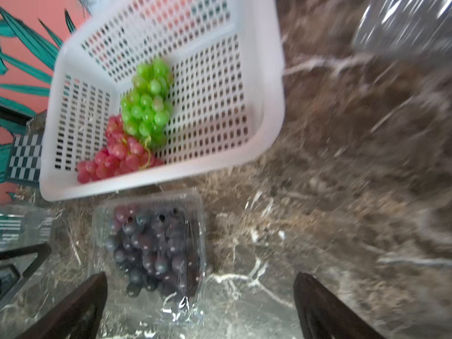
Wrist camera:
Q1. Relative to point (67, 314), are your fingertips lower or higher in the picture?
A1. higher

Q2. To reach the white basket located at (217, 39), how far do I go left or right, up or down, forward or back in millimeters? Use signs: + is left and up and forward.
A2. -26, 131, 288

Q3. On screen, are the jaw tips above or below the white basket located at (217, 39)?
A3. below

